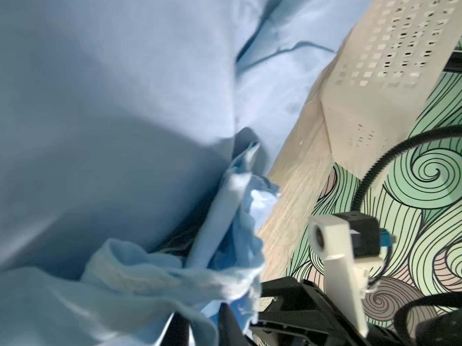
Find the offset of the white perforated basket located at (395, 53) from the fingertip point, expressed in the gripper frame. [centimetres] Just the number. Use signs: + is right and up and forward.
20.4, 9.4, 20.3

